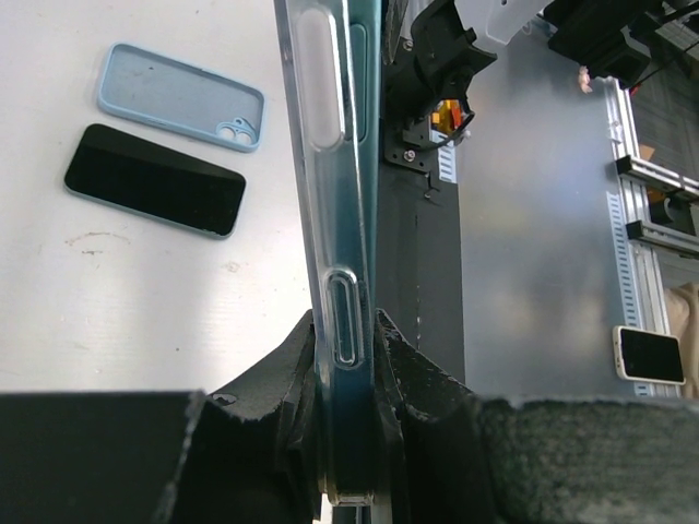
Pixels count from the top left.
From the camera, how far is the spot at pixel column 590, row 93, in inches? 30.4
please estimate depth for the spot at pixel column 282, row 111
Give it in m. 0.469
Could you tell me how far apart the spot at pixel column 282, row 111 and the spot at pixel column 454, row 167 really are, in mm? 237
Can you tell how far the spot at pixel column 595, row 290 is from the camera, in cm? 64.2
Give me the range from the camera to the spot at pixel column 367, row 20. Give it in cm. 7.4
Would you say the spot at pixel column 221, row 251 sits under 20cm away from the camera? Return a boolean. False
